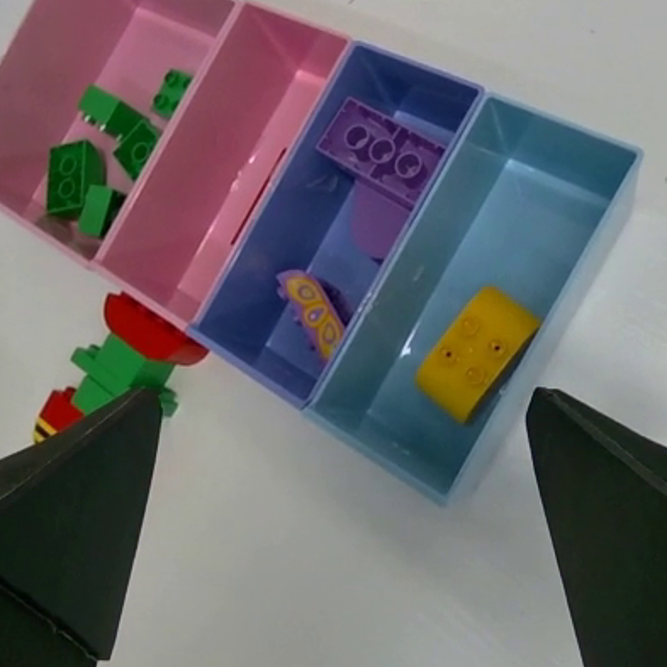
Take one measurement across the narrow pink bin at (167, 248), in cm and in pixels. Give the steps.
Physical span ~ 17.3 cm
Edges: (140, 296), (295, 21)
Span in the image = sqrt((295 - 140)**2 + (296 - 21)**2) = 316 px
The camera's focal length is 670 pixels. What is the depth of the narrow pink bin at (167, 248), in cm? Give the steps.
Distance = focal length * physical span / span in the image = 670 * 17.3 / 316 = 36.7 cm
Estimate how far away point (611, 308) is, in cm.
32.9
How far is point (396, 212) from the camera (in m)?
0.339
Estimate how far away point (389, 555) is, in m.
0.343
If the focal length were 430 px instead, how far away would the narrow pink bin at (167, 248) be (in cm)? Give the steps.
Distance = focal length * physical span / span in the image = 430 * 17.3 / 316 = 23.5 cm
